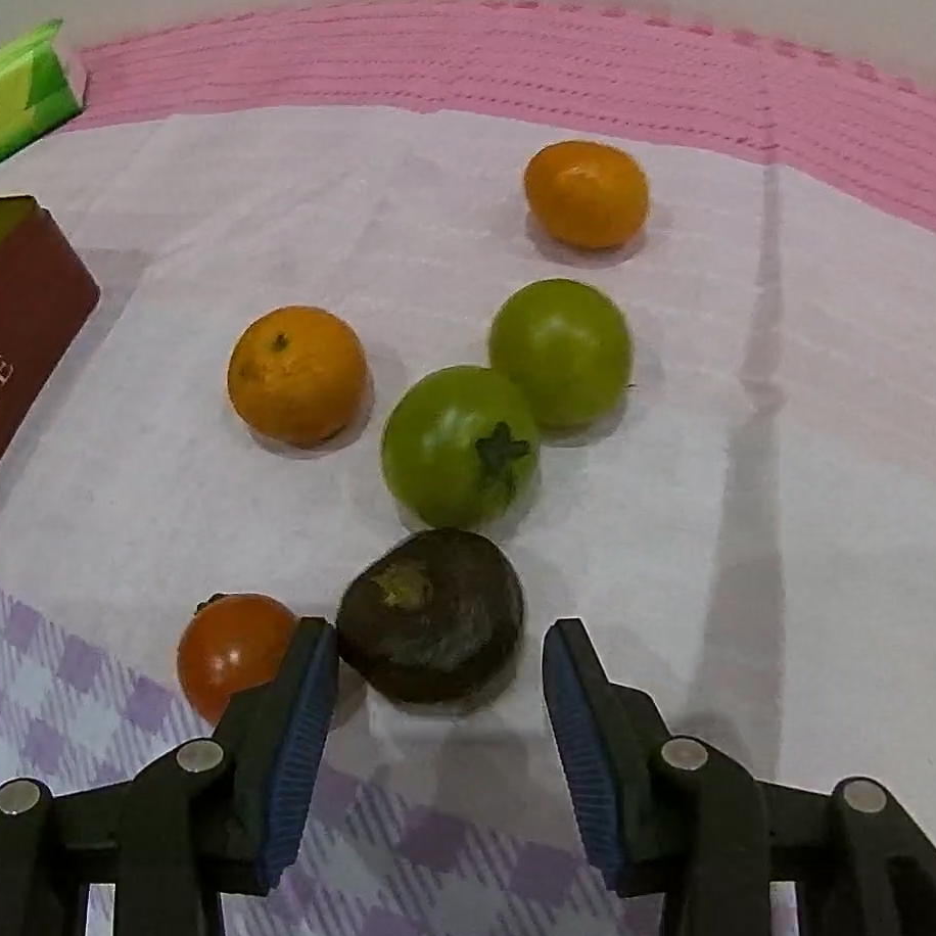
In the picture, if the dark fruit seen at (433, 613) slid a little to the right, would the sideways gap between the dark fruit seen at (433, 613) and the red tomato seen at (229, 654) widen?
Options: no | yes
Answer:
yes
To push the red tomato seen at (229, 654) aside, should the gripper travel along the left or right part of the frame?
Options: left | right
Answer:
left
